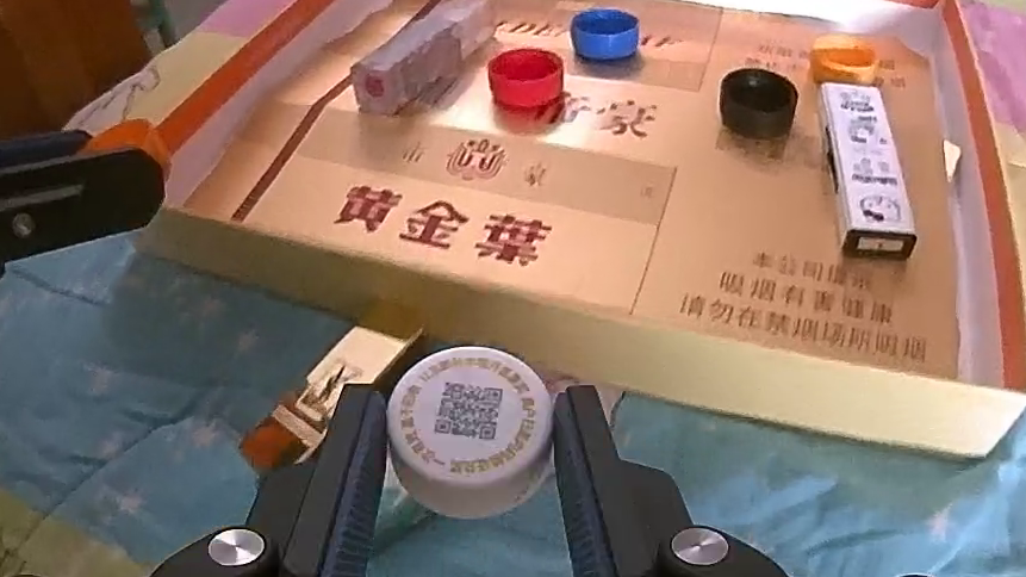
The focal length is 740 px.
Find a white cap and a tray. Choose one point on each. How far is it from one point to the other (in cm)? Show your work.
White cap: pixel (468, 434), depth ~ 12.0 cm
Tray: pixel (740, 396), depth ~ 17.6 cm
Difference in the image plane ~ 7.0 cm
Depth difference = 17.6 - 12.0 = 5.6 cm
Straight-line distance = sqrt(difference in the image plane**2 + depth difference**2) = sqrt(7.0**2 + 5.6**2) = 9.0 cm
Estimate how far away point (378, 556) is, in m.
0.168
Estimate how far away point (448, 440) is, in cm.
11.9
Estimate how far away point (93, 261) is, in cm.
26.1
